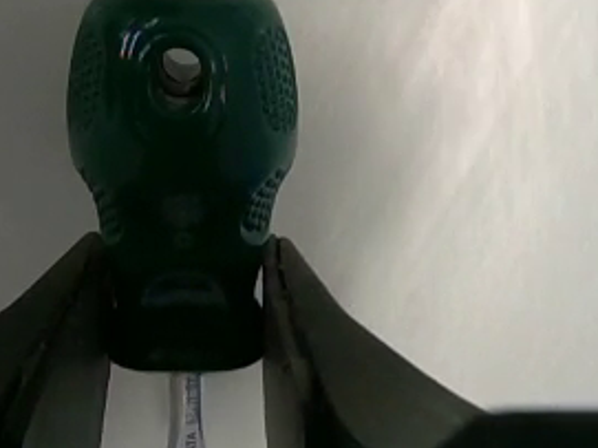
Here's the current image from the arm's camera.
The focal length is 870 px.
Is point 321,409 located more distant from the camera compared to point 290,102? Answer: no
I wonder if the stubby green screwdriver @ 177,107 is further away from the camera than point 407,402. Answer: yes
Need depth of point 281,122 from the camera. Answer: 0.123 m
